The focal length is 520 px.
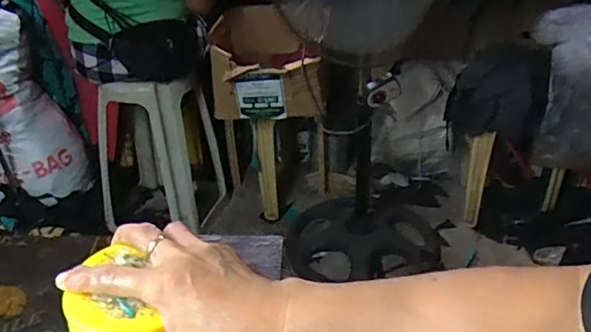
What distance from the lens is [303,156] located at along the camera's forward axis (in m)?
2.137

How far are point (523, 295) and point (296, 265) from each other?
1264mm

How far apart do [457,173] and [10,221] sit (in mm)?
1510

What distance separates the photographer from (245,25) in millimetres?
1807

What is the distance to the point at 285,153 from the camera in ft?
6.973

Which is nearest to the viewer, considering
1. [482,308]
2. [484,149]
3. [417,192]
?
[482,308]

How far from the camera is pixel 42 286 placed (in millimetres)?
514

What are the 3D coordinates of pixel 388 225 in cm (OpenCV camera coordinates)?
(29.3, 19.0, 164.2)

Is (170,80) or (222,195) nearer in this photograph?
(170,80)

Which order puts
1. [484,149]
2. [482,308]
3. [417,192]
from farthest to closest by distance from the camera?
[417,192], [484,149], [482,308]

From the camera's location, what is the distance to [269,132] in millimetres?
1705

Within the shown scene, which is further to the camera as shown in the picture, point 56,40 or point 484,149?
point 56,40

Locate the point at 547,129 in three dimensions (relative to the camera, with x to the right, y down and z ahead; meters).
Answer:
(0.662, -0.097, 1.363)

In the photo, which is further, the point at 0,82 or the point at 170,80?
the point at 0,82

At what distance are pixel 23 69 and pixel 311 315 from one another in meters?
1.808

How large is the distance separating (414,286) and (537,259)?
1348 mm

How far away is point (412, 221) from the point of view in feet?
5.686

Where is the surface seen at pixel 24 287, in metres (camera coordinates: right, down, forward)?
(-0.270, 0.121, 0.518)

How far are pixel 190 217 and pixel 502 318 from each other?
147.5 centimetres

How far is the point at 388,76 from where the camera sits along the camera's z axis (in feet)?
4.314

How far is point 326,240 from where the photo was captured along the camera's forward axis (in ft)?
5.367

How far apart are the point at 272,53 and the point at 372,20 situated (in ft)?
1.521

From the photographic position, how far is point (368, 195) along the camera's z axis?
1.884m
